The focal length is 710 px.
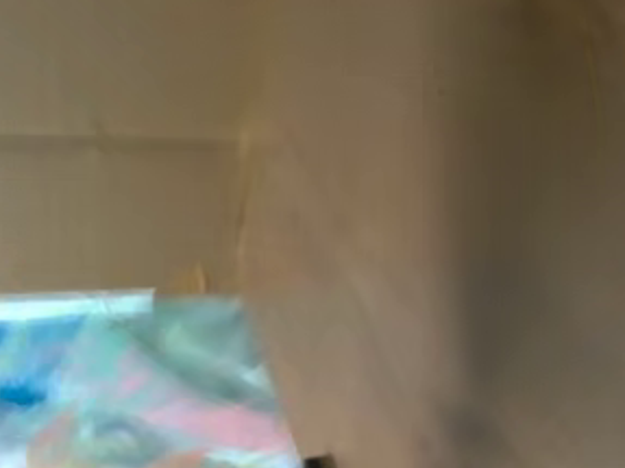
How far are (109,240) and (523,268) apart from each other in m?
0.618

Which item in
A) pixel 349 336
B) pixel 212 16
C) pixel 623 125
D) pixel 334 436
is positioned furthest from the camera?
pixel 212 16

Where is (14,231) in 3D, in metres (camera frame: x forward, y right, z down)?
(0.804, -0.343, -0.003)

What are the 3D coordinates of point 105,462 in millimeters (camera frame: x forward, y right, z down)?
(1017, -300, 331)

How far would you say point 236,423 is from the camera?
41.14 inches

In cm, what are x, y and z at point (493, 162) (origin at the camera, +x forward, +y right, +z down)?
(34.5, 8.7, -3.5)

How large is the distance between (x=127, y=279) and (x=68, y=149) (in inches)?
7.14

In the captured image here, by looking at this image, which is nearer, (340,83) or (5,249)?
(340,83)

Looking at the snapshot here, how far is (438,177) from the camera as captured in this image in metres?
0.397

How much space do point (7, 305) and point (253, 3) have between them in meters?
0.467

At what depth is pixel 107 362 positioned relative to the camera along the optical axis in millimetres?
933

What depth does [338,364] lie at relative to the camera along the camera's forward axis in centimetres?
55.3

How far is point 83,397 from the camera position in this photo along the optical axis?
3.120 ft

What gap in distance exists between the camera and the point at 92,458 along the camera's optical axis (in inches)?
39.61

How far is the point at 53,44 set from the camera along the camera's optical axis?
719 millimetres

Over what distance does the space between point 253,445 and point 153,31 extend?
2.091ft

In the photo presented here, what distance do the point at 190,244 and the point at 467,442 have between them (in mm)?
556

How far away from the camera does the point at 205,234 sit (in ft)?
2.850

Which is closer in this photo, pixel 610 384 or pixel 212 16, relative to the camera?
pixel 610 384

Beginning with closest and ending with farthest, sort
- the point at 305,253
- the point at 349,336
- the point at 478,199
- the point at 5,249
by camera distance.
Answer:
the point at 478,199 → the point at 349,336 → the point at 305,253 → the point at 5,249

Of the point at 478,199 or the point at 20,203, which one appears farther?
the point at 20,203

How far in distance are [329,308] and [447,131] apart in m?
0.221

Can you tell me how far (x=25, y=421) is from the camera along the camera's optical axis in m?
0.944
